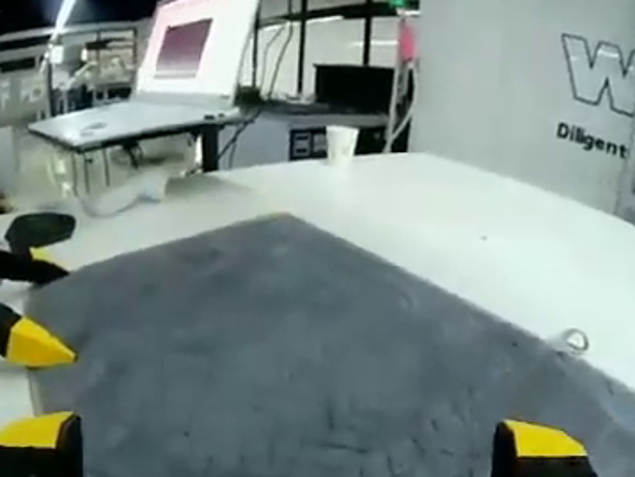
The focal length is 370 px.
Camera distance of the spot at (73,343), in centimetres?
21.3 centimetres
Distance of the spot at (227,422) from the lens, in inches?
7.3 inches
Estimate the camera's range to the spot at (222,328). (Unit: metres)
0.258 metres
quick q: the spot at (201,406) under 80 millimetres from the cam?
no
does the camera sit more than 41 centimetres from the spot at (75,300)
no
